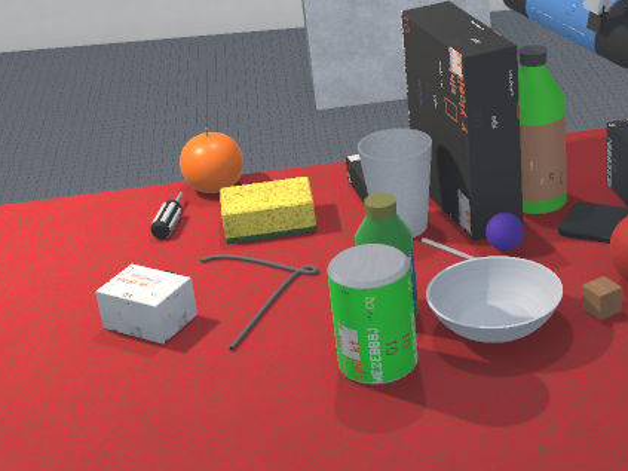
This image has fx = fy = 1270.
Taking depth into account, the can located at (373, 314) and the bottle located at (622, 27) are 0.59 m apart.
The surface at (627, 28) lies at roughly 1.49 m from the camera.
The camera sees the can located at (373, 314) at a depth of 1.11 m.
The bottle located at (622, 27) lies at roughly 1.50 m from the camera.
